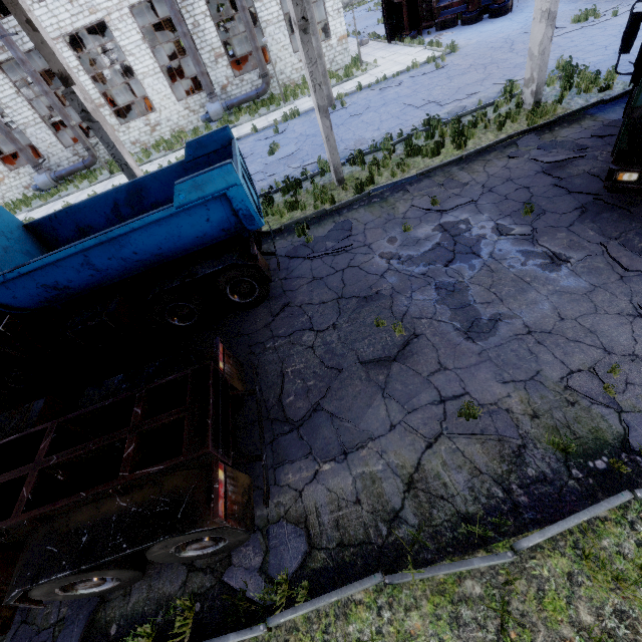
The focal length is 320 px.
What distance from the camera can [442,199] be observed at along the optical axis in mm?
8844

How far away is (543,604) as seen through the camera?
3.39 meters

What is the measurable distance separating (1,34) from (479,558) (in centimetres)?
3131

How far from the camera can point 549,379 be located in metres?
4.88

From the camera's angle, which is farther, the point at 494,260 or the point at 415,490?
the point at 494,260

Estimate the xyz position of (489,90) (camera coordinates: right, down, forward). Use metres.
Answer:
(6.81, -9.33, 13.01)

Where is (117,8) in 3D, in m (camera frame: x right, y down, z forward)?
(-12.34, -18.98, 19.50)

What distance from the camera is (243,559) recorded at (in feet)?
14.4

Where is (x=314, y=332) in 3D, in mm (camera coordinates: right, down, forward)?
(-140, 248, 6898)

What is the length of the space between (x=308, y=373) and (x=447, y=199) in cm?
628

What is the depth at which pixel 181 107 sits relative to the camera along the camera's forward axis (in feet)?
76.8

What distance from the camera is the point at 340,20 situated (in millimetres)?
22156

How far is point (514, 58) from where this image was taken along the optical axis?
48.1 feet

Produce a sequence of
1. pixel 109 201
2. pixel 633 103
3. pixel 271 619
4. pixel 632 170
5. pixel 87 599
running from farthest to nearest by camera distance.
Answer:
1. pixel 109 201
2. pixel 632 170
3. pixel 633 103
4. pixel 87 599
5. pixel 271 619

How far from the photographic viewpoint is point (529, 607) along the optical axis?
134 inches

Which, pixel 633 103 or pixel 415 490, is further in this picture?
pixel 633 103

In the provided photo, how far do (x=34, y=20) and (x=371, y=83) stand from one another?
629 inches

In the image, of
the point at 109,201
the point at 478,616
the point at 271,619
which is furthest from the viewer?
the point at 109,201

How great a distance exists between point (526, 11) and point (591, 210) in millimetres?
21826

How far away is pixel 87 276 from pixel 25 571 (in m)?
5.04

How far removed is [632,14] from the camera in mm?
4934

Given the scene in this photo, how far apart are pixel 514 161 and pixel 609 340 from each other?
21.0 ft
